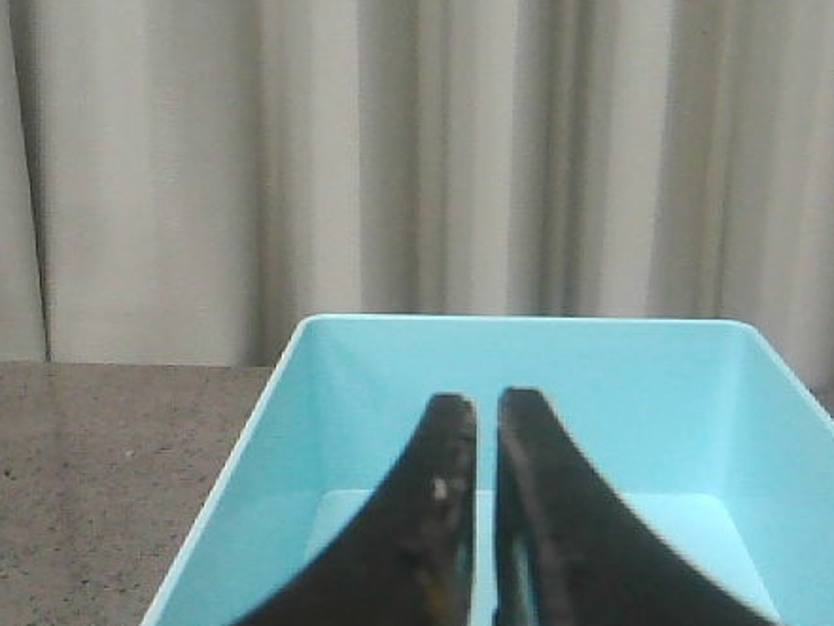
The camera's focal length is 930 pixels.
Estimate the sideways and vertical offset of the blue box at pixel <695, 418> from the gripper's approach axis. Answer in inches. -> 4.7 inches right, 7.7 inches down
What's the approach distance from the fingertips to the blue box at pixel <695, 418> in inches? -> About 13.3 inches
